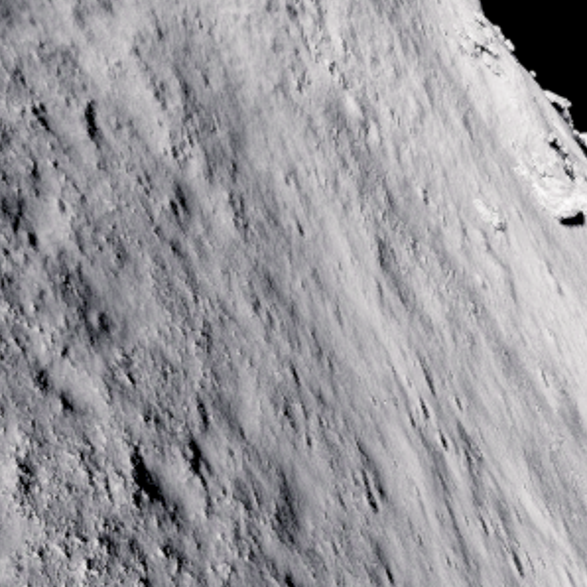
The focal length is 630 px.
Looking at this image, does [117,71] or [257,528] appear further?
[117,71]

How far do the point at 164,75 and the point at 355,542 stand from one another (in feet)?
33.7

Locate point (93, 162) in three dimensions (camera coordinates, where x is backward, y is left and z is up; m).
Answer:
(-10.62, 3.17, 2.08)

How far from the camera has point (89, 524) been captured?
699 centimetres

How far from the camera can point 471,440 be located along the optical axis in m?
17.3

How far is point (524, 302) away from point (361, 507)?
1816cm

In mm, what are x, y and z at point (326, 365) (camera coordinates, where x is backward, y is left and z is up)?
(-13322, -745, -1553)

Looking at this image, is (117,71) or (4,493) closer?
(4,493)

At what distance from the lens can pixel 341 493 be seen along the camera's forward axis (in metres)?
11.2

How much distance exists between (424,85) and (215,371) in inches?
984

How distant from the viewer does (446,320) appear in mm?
20674

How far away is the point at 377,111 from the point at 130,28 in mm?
13107

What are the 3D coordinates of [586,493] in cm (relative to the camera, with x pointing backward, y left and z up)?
(-2075, -1020, -695)

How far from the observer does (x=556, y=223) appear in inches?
1455

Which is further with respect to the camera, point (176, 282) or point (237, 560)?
point (176, 282)

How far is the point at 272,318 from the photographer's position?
12579mm

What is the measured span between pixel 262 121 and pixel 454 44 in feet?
84.7

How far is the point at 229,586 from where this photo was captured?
26.3ft

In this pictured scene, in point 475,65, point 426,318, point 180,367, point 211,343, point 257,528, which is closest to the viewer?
point 257,528

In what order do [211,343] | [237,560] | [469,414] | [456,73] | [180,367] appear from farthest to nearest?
[456,73] > [469,414] > [211,343] > [180,367] > [237,560]

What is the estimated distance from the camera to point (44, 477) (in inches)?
272

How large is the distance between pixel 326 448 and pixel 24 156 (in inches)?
270

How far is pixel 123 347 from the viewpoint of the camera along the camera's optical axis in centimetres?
891
